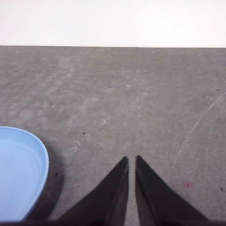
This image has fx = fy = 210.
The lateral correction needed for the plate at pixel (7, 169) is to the left.
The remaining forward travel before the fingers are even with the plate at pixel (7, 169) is 0.117 m.
